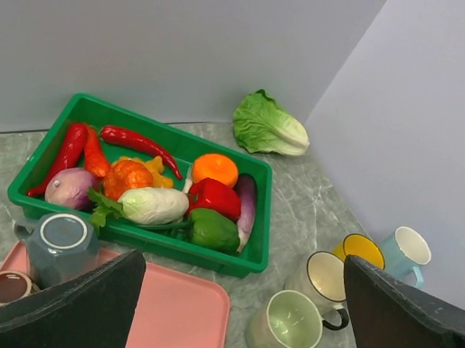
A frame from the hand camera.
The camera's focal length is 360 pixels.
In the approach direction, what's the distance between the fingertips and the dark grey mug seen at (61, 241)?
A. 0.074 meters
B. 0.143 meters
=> B
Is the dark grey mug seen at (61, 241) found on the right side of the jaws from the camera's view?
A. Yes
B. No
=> B
